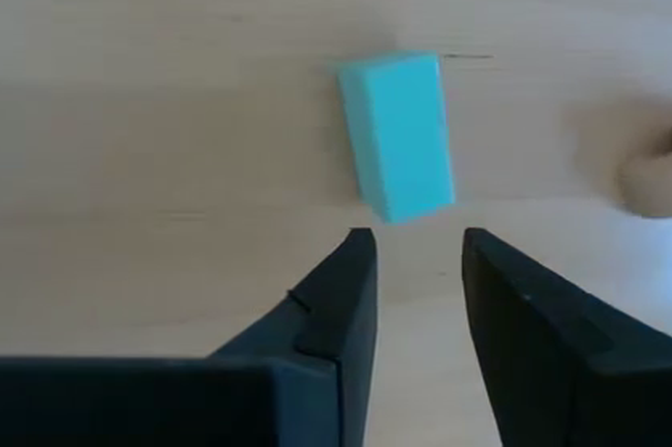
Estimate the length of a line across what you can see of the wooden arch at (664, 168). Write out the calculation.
Real size ~ 5.3 cm
Endpoints: (658, 218), (670, 124)
Size in pixels = sqrt((670 - 658)**2 + (218 - 124)**2) = 95 px
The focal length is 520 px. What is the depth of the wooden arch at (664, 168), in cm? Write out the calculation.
Distance = focal length * real size / size in pixels = 520 * 5.3 / 95 = 29.0 cm
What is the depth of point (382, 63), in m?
0.191
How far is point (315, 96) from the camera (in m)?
0.207
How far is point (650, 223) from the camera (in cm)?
30.2
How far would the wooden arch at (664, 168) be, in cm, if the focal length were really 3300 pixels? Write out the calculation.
Distance = focal length * real size / size in pixels = 3300 * 5.3 / 95 = 184.1 cm
